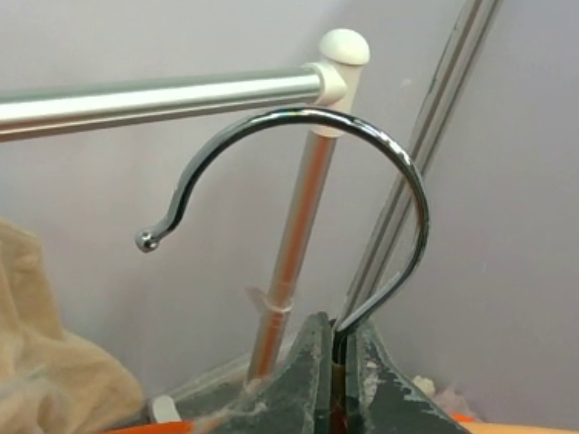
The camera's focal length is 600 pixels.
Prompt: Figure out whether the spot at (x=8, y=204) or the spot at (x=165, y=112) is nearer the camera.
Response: spot at (x=165, y=112)

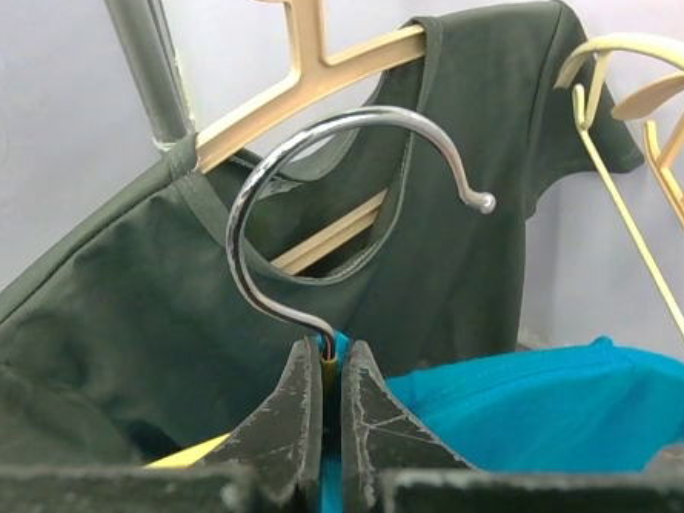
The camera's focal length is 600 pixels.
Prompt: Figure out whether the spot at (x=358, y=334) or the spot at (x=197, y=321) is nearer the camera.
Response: spot at (x=197, y=321)

